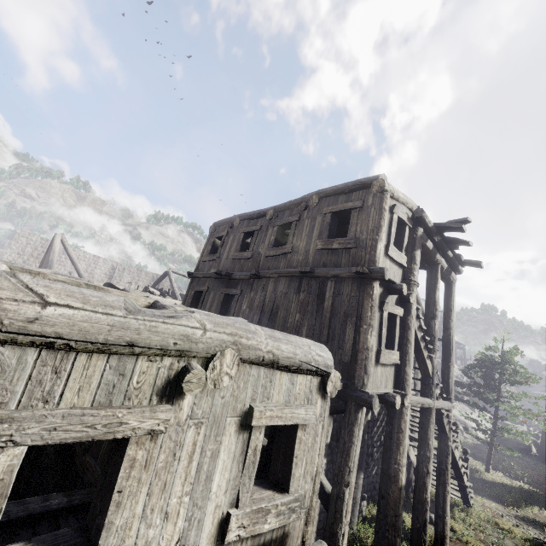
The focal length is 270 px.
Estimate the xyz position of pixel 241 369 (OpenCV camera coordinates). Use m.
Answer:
(-0.38, 1.16, 3.28)

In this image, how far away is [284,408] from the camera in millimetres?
3607

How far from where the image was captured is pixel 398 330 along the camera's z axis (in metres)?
7.68

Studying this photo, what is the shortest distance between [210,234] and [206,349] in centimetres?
1159

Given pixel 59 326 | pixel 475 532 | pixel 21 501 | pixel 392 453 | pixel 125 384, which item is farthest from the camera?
pixel 475 532

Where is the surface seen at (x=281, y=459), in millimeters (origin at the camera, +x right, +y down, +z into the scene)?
(129, 2685, 3932)

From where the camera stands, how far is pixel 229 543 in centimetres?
300

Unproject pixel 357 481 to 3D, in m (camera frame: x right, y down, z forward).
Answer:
(2.92, 7.25, 9.49)

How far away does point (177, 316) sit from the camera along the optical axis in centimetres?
282

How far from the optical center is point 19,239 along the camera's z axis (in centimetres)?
2791

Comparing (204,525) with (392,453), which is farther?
(392,453)

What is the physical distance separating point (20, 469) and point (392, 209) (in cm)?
1306

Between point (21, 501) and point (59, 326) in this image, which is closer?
point (59, 326)

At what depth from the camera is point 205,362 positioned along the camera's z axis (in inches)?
116

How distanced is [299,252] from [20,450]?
769cm

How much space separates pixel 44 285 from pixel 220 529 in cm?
312

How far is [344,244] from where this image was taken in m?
7.60

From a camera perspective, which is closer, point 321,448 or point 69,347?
point 69,347

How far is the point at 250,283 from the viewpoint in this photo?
392 inches

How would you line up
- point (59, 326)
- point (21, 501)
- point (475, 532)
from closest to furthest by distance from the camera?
1. point (59, 326)
2. point (21, 501)
3. point (475, 532)

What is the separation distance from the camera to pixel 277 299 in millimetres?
8711

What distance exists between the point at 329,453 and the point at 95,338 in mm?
8761

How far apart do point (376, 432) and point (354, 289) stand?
7291mm
